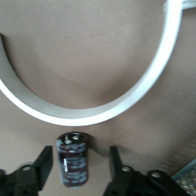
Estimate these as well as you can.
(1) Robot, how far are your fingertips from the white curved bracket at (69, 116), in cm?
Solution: 5.3 cm.
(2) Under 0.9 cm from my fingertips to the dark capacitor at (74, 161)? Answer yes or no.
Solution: No.
